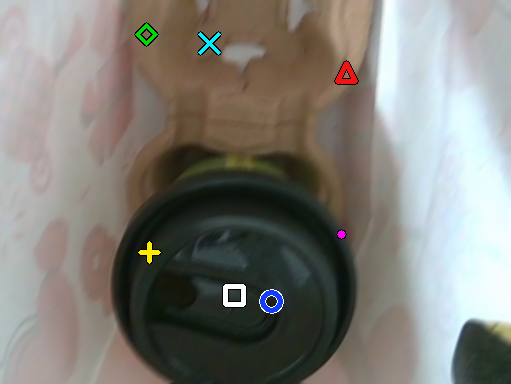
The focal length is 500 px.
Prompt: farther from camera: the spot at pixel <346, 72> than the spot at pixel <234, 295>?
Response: yes

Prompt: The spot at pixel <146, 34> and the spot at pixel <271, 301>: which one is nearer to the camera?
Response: spot at pixel <271, 301>

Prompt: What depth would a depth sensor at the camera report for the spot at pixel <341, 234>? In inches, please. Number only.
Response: 6.9

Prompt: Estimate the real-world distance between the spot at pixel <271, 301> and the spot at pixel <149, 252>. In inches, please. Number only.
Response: 1.8

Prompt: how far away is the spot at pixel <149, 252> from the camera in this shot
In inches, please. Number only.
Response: 6.5

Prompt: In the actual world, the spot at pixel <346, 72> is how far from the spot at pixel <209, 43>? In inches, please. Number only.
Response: 3.1

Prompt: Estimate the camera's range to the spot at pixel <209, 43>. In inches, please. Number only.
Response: 10.3

